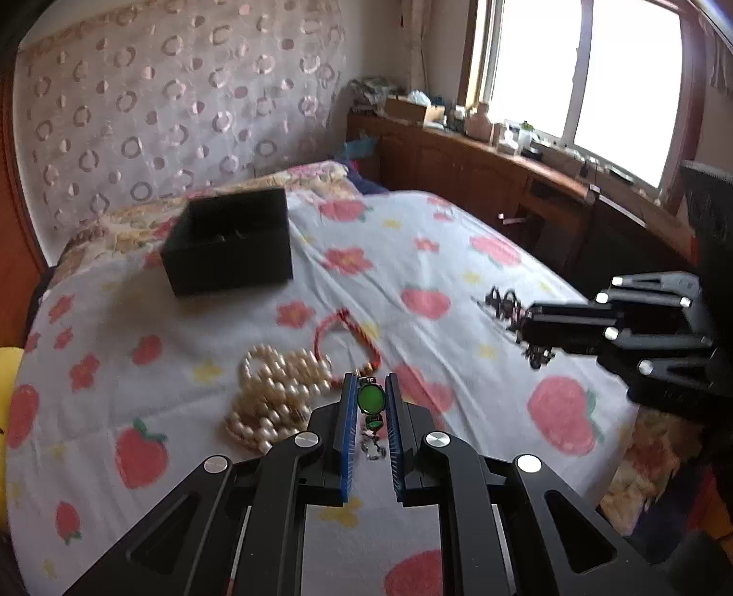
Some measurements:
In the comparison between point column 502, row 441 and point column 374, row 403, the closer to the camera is point column 374, row 403.
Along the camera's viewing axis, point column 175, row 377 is 18.9 centimetres out.
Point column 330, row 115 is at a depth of 191.0 centimetres.
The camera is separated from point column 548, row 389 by 20.6 centimetres.
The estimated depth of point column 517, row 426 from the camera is 18.1 centimetres.
